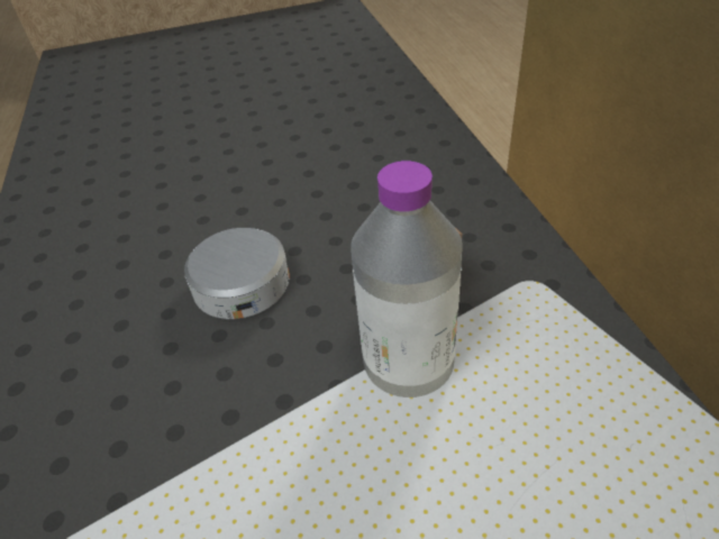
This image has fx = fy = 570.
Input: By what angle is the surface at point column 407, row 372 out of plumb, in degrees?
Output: 0
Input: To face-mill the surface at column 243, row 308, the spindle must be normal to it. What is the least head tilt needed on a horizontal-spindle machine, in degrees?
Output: 0
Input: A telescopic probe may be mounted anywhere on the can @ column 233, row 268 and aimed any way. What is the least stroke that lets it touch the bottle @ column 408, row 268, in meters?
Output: 0.091
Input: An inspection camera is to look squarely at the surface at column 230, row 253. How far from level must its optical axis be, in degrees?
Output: 90
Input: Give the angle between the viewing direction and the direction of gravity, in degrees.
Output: 46
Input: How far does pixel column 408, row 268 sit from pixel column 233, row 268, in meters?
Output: 0.197
